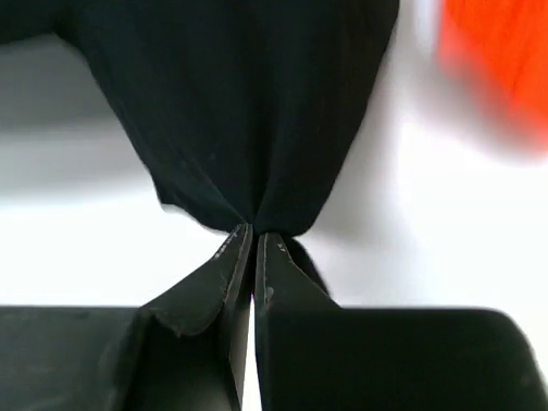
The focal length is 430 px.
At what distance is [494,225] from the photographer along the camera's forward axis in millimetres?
342

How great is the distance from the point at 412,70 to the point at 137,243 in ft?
0.953

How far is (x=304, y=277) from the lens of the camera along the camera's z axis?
0.323 ft

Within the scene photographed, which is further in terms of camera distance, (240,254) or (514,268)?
(514,268)

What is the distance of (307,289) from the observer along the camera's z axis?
9.0 cm

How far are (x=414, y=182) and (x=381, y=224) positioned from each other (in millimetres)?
45

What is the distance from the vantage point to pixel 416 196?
1.167ft

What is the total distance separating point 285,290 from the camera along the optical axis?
0.089 metres

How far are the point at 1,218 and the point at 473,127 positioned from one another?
18.20 inches

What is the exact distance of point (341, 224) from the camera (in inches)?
14.49

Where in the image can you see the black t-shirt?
(231,66)

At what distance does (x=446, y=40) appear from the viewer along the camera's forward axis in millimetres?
345

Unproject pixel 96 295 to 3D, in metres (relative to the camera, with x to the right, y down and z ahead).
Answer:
(-0.170, 0.086, 0.409)

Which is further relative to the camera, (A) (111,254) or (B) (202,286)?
(A) (111,254)

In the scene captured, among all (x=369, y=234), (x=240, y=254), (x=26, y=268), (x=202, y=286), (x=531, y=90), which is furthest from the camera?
(x=26, y=268)

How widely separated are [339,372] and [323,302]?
51 millimetres

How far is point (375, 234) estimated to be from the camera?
1.192ft

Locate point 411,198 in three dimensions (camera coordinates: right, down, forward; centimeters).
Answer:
(11.5, -0.6, 35.6)
